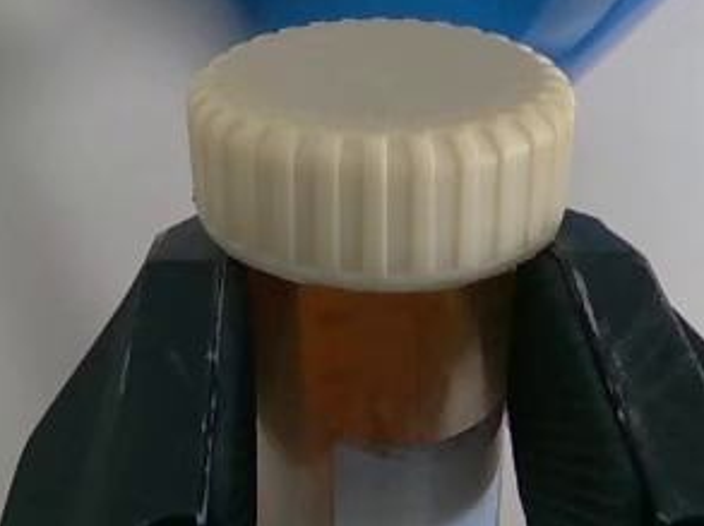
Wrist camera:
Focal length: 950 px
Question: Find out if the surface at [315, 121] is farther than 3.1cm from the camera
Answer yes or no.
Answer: Yes

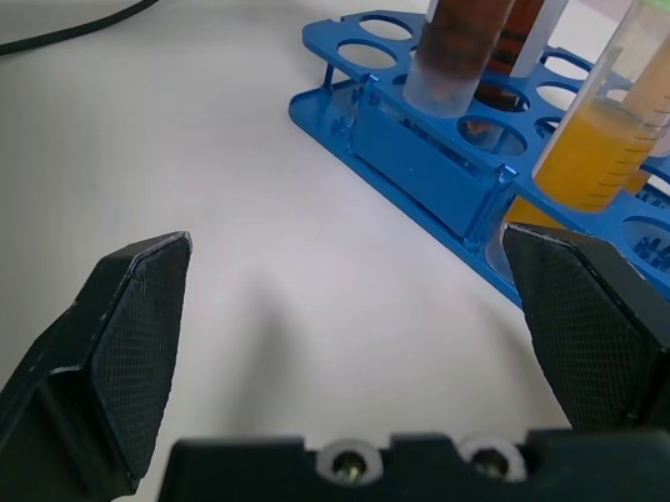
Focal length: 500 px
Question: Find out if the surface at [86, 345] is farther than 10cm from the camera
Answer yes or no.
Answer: No

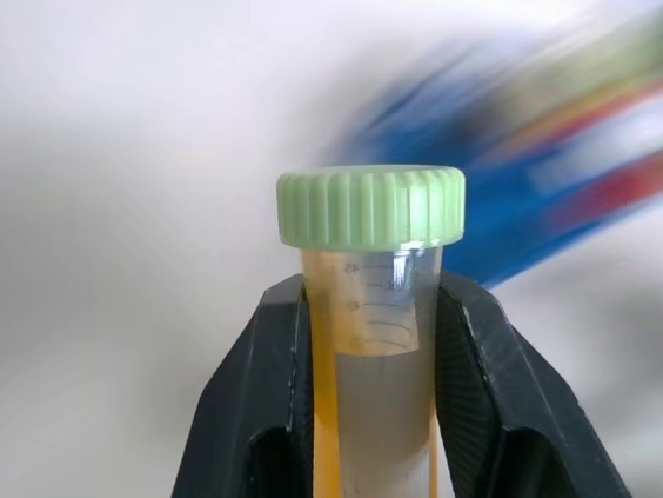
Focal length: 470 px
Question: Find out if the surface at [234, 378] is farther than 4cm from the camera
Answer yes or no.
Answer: Yes

